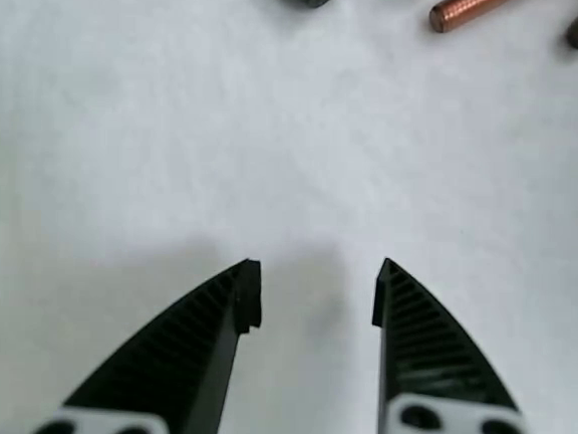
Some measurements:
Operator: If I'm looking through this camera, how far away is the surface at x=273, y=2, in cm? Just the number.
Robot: 15.1
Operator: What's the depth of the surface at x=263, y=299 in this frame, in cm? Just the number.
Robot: 13.8
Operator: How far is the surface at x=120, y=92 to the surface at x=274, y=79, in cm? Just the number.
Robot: 5.1
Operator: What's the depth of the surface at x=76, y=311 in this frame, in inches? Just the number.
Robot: 5.5
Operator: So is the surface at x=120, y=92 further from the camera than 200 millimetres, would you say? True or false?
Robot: False
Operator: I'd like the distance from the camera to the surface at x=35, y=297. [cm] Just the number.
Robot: 14.2
